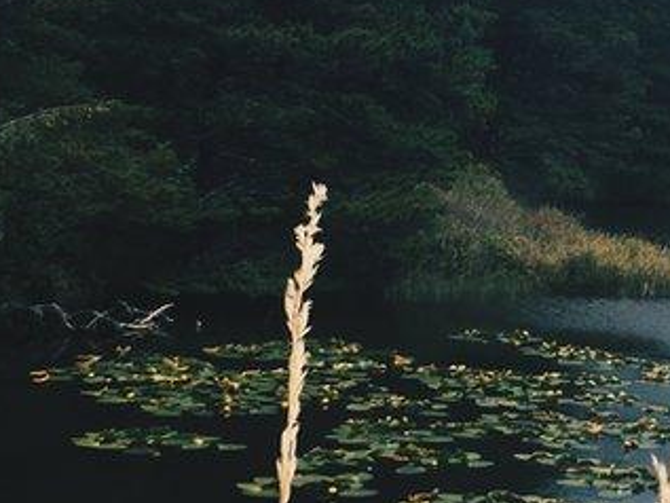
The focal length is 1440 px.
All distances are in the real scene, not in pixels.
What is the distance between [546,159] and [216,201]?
20.1 meters

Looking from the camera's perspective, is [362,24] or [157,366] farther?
[362,24]

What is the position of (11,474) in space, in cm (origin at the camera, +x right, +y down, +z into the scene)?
(-265, 187, 1255)

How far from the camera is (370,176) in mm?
24945

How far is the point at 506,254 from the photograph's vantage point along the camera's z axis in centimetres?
2538

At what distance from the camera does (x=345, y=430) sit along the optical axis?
13.4 metres

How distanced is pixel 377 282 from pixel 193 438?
1134 centimetres

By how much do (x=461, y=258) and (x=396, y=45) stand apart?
3.87 metres

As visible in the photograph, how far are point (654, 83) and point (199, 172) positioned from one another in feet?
86.8

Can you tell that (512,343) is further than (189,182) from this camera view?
No

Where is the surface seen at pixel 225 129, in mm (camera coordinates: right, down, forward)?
(-1761, -2002, 24372)

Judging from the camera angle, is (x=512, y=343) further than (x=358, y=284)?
No

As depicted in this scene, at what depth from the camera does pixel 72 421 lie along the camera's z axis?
14.4 metres

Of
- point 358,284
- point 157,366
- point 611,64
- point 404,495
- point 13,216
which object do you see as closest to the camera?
point 404,495

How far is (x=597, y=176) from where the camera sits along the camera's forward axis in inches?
1732

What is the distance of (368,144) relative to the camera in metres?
25.2

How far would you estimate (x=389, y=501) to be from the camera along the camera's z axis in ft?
37.4

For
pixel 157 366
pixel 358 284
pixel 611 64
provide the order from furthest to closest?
pixel 611 64
pixel 358 284
pixel 157 366

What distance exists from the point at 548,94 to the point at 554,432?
30.9m

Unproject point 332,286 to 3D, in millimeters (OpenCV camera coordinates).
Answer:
(-8, 580, 24124)

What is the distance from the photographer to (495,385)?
1563cm

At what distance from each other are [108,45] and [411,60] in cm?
557

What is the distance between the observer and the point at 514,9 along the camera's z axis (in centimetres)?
4298
